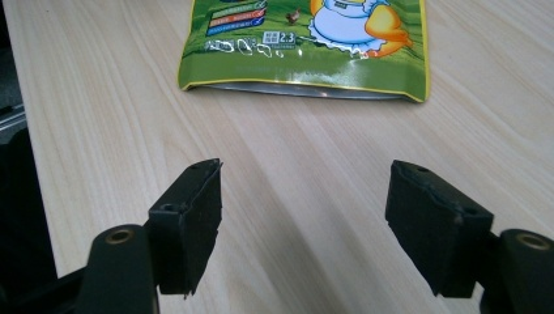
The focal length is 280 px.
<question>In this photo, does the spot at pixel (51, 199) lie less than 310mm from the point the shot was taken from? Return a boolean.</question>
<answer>true</answer>
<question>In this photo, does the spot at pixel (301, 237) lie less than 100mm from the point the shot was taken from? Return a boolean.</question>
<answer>false</answer>
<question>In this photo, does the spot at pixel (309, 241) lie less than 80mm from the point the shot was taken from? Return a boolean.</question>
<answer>false</answer>
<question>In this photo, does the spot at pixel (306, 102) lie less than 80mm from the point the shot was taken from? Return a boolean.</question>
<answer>false</answer>
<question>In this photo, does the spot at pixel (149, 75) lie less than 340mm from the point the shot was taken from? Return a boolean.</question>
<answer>true</answer>
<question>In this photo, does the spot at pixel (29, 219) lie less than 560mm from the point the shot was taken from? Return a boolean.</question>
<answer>true</answer>
